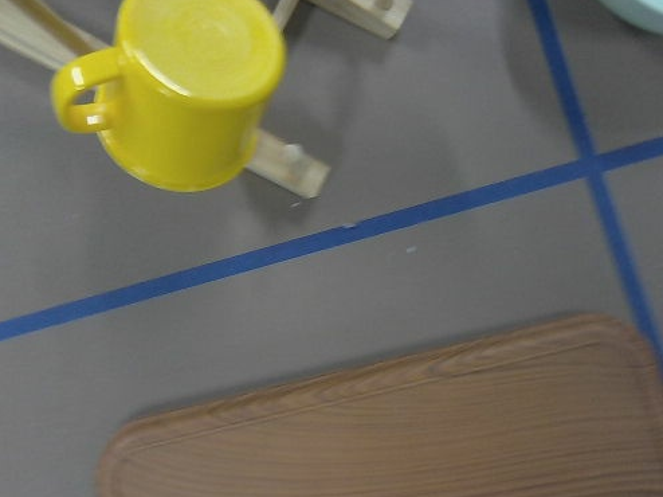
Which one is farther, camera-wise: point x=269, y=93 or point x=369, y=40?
point x=369, y=40

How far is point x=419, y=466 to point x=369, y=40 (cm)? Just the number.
23.2

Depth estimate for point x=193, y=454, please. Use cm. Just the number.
32.4

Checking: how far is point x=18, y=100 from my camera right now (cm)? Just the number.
35.2

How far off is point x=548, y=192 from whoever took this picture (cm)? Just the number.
34.4

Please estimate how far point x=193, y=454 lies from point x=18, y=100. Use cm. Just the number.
22.2

